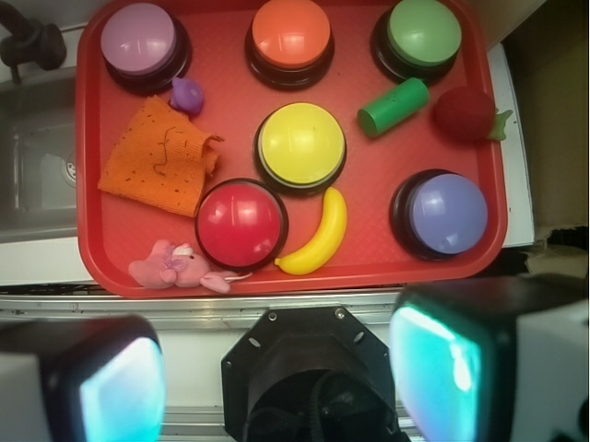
Q1. Point to a red tray, then give the depth in millimeters.
A1. (93, 250), 280 mm

Q2. Is a green button in the frame? Answer yes or no.
A2. Yes

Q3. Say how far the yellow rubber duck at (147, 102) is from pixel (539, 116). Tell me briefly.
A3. There isn't a yellow rubber duck in this view.

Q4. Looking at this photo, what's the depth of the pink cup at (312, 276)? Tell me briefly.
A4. This photo doesn't show any pink cup.

Q5. What distance separates pixel (131, 292) from the camera? Tell me briefly.
A5. 278 mm from the camera.

Q6. Estimate depth: the pink plush. Tell me briefly.
A6. I'd estimate 264 mm.

Q7. Where in the image do you see the little green cylinder, and how far from the camera (in millimeters)?
A7. (394, 108), 274 mm

